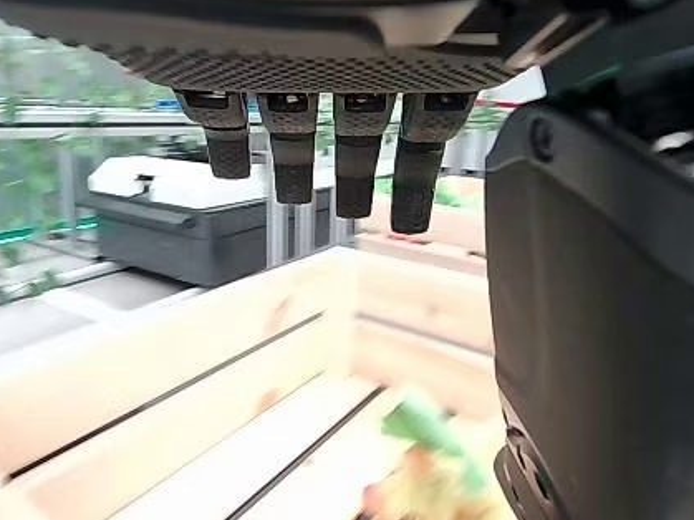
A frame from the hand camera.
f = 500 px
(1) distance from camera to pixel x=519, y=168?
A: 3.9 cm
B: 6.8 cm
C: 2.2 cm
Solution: B
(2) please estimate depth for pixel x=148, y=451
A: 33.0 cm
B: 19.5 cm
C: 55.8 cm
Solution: A
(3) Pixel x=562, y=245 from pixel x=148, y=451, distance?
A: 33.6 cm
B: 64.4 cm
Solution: A
